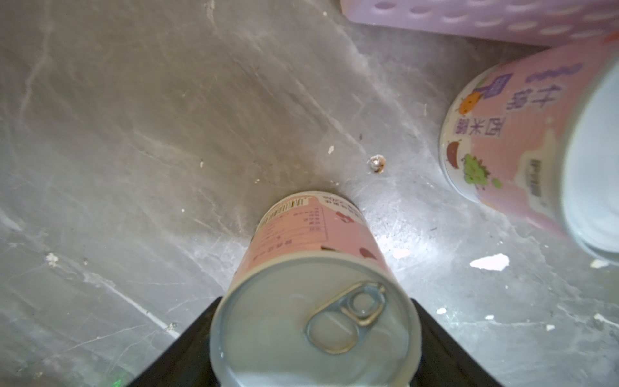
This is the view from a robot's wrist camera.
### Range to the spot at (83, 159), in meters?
About 0.122 m.

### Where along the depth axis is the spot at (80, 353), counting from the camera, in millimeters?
About 156 mm.

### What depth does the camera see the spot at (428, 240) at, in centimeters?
Roughly 14.1 cm.

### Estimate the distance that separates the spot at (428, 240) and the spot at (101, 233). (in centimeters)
That's roughly 20.7 cm.

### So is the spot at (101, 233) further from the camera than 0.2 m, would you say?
No

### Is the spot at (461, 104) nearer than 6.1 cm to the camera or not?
No

